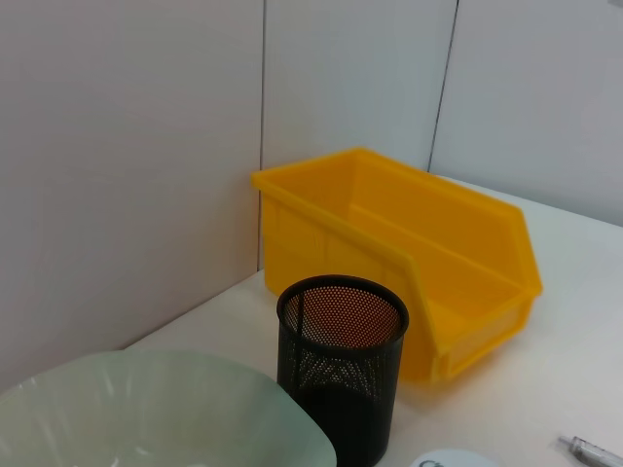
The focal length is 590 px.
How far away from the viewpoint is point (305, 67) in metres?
0.56

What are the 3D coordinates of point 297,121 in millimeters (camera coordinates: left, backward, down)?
(7, -579, -112)

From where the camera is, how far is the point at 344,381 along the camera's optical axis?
0.35m

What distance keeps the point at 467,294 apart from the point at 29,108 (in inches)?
14.86

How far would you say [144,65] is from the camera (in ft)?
1.35

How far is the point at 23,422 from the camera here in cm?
35.4

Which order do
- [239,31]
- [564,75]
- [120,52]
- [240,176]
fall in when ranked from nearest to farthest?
[120,52] → [239,31] → [240,176] → [564,75]

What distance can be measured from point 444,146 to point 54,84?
622 millimetres

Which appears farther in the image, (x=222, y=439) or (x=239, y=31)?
(x=239, y=31)

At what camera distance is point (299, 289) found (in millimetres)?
395

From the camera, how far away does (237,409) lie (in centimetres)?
38.2

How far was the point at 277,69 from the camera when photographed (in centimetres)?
53.0

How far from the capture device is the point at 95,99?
1.280ft

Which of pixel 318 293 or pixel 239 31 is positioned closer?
pixel 318 293

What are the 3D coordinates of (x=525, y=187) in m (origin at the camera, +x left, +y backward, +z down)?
(-0.306, -0.829, -0.068)

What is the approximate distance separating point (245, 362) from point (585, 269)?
15.62 inches

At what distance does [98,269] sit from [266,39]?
9.27 inches

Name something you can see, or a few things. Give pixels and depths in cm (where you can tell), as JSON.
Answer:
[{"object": "pen holder", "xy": [341, 375], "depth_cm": 34.9}, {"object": "bin", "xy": [409, 248]}, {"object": "plate", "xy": [146, 409], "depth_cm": 38.7}]
